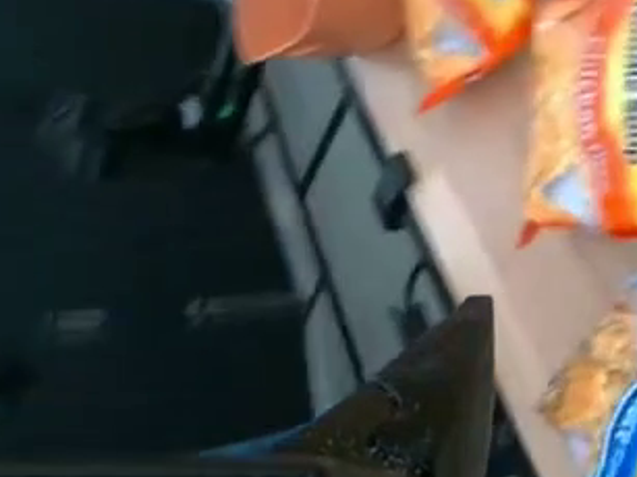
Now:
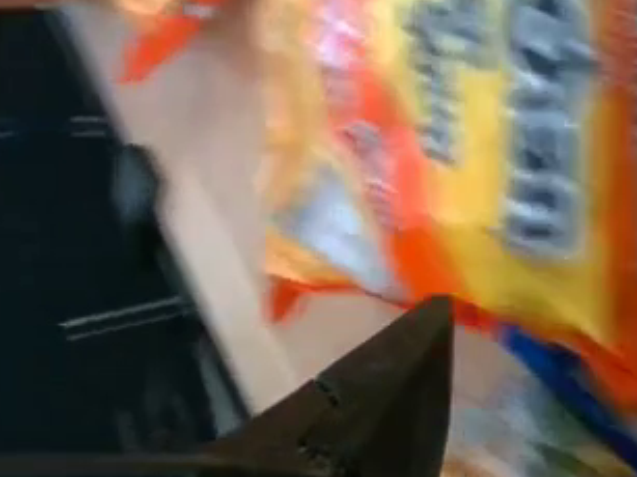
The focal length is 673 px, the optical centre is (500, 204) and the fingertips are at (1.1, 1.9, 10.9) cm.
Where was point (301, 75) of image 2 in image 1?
[563, 124]
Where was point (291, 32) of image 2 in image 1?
[558, 103]
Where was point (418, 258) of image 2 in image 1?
[614, 208]
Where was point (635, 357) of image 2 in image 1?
out of view
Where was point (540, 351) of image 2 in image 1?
out of view
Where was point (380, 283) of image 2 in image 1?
[592, 220]
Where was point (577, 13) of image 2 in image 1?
out of view
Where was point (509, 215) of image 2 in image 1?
out of view
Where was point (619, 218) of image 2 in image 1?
out of view
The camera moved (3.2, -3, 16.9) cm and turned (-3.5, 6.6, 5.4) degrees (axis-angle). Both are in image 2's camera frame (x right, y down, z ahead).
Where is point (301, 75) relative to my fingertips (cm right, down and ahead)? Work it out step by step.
Match in image 1: (563, 124)
Lens distortion: small
Without the rotation = (563, 124) rotated by (3.5, -6.6, -5.4) degrees = (476, 80)
Shift in x = 476 − 301 = 175 px
Pixels from centre = 476 − 500 = -24 px
Depth = (focal length × move right − pixels from centre × move ahead) ÷ shift = (673 × 3.2 − (-24) × 16.9) ÷ 175 = (2153.6 − (-405.6)) ÷ 175 = 2559.2 ÷ 175 = 14.6 cm
Right of the camera = (x − centre x) × depth ÷ focal length = (301 − 500) × 14.6 ÷ 673 = -4.3 cm
Down from the camera = (y − centre y) × depth ÷ focal length = (75 − 204) × 14.6 ÷ 673 = -2.8 cm
Offset = (right, down, depth) − fingertips = (-4.3, -2.8, 14.6) − (1.1, 1.9, 10.9) = (-5.4, -4.7, 3.7) cm
Would the fingertips close on that exact spot? no
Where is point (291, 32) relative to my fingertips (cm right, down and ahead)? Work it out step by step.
Match in image 1: (558, 103)
Lens distortion: small
Without the rotation = (558, 103) rotated by (3.5, -6.6, -5.4) degrees = (469, 59)
Shift in x = 469 − 291 = 178 px
Pixels from centre = 469 − 500 = -31 px
Depth = (focal length × move right − pixels from centre × move ahead) ÷ shift = (673 × 3.2 − (-31) × 16.9) ÷ 178 = (2153.6 − (-523.9)) ÷ 178 = 2677.5 ÷ 178 = 15.0 cm
Right of the camera = (x − centre x) × depth ÷ focal length = (291 − 500) × 15.0 ÷ 673 = -4.7 cm
Down from the camera = (y − centre y) × depth ÷ focal length = (32 − 204) × 15.0 ÷ 673 = -3.8 cm
Offset = (right, down, depth) − fingertips = (-4.7, -3.8, 15.0) − (1.1, 1.9, 10.9) = (-5.8, -5.7, 4.1) cm
Would the fingertips close on that exact spot? no
